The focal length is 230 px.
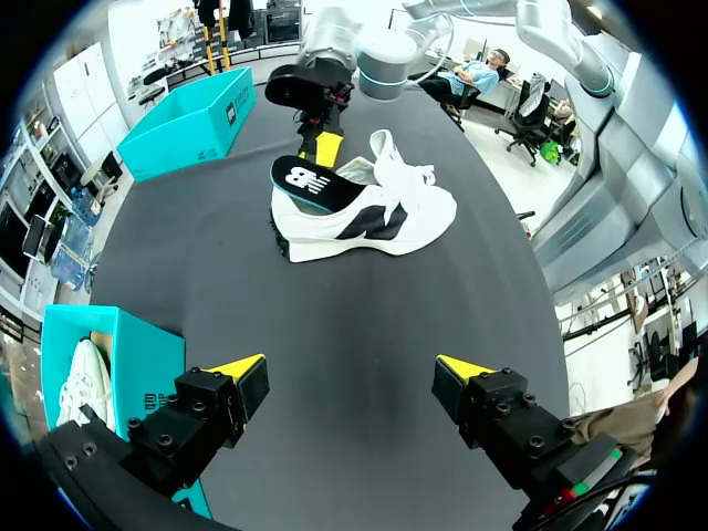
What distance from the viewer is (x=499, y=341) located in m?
0.304

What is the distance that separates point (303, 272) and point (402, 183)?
7.20 inches

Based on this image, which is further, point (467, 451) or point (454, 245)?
point (454, 245)

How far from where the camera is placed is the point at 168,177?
40.1 cm

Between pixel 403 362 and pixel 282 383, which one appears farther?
pixel 403 362

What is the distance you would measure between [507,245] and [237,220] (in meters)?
0.507

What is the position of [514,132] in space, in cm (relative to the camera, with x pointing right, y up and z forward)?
(251.3, 214.8, 247.1)

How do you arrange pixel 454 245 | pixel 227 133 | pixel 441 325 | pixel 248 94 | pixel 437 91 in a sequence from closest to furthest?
1. pixel 441 325
2. pixel 454 245
3. pixel 227 133
4. pixel 248 94
5. pixel 437 91

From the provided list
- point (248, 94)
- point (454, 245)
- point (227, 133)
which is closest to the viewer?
point (454, 245)

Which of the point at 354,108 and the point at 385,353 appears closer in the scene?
the point at 385,353

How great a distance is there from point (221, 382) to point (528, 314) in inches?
17.69

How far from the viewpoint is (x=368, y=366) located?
0.917 ft

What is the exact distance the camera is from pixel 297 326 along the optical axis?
11.55 inches

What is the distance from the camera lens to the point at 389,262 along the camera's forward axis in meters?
0.347

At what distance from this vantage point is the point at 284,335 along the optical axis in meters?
0.287

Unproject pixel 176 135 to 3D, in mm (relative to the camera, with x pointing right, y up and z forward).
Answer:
(-380, 294, 332)

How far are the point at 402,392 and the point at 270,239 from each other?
29.2cm

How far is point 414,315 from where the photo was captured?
31.4 cm

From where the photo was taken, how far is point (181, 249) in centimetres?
32.6

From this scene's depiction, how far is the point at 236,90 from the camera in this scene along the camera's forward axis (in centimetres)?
41.0

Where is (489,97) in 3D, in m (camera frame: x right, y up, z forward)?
(2.242, 2.832, 2.523)

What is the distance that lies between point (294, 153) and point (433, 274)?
1.227ft

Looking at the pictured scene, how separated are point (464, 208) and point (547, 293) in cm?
25.1
